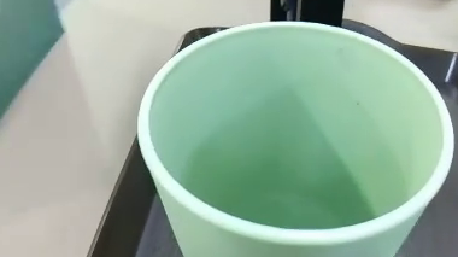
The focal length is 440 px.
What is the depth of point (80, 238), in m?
0.272
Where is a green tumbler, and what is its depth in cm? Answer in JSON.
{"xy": [295, 203], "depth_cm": 19.8}
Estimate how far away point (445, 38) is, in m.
0.448
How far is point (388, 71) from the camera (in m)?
0.137
